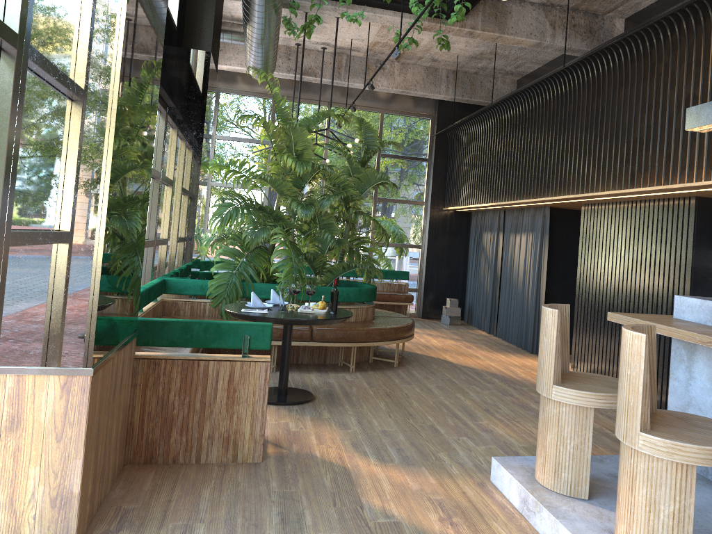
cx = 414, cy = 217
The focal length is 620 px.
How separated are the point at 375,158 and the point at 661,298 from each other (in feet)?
21.3

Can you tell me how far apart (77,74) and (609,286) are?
5716 millimetres

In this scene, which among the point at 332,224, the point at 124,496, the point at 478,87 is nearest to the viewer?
the point at 124,496

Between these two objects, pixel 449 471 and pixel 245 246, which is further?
pixel 245 246

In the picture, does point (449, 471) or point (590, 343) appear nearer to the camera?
point (449, 471)

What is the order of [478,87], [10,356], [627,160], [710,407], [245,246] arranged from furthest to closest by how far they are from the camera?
[478,87] > [245,246] > [627,160] > [710,407] > [10,356]

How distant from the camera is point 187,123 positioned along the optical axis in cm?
654

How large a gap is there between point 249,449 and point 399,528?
1174mm

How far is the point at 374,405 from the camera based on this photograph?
17.3 ft

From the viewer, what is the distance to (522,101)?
8250 millimetres

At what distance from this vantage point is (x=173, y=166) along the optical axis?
256 inches

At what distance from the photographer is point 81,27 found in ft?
8.73

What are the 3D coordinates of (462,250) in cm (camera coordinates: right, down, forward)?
(88, 62, 1151)

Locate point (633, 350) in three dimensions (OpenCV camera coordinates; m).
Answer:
(0.93, 0.56, 2.63)

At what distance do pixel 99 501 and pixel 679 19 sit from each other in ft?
17.5

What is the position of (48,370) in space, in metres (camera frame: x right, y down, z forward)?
(-1.54, 0.64, 2.60)

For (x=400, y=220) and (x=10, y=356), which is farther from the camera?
(x=400, y=220)

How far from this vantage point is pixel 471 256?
442 inches

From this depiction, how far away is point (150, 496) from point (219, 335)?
94 cm

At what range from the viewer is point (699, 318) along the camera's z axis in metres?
3.88

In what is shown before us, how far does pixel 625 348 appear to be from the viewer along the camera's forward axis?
2693 millimetres

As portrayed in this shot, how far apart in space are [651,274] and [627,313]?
223 centimetres

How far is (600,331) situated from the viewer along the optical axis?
275 inches
